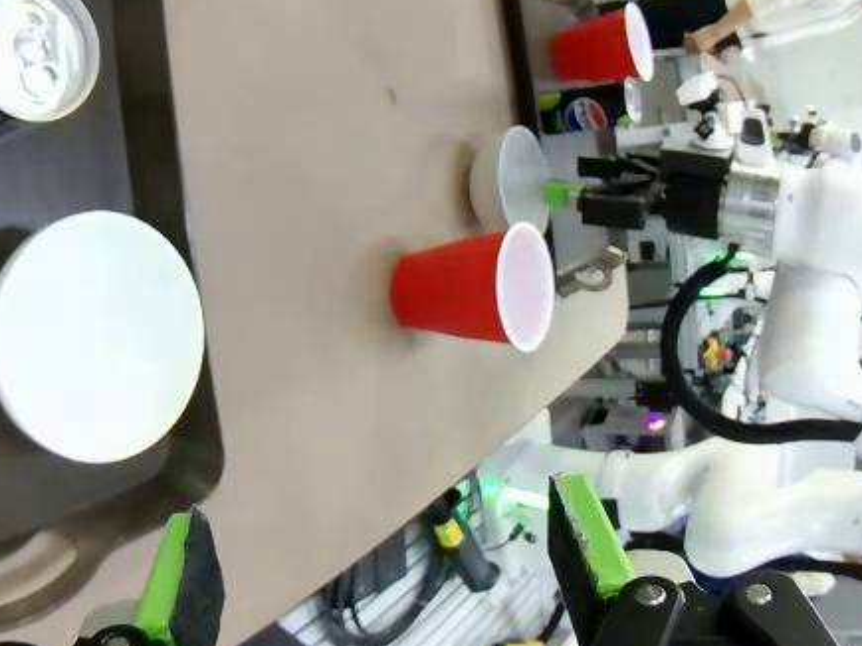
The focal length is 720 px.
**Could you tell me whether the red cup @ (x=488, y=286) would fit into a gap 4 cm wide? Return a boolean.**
False

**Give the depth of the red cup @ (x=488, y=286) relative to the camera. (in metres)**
That's 0.525 m.

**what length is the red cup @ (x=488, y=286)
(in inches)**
I'd say 5.1 in.

